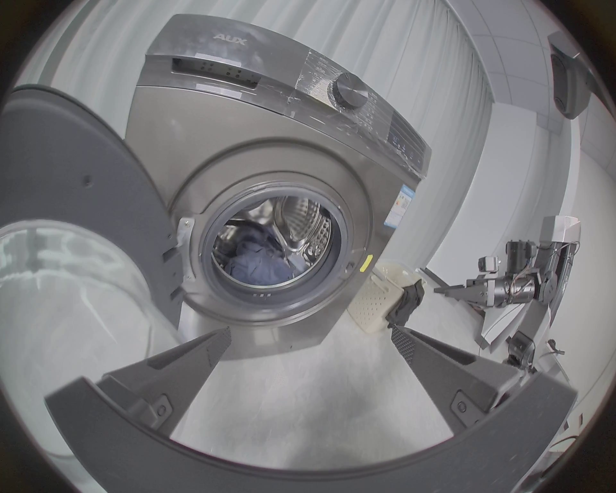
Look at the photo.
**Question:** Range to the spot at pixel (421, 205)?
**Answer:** ~129.8 centimetres.

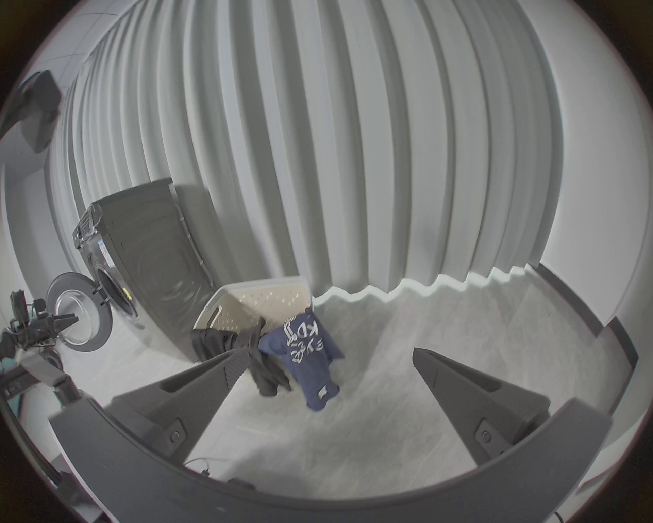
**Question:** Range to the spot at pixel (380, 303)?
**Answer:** ~92.3 centimetres.

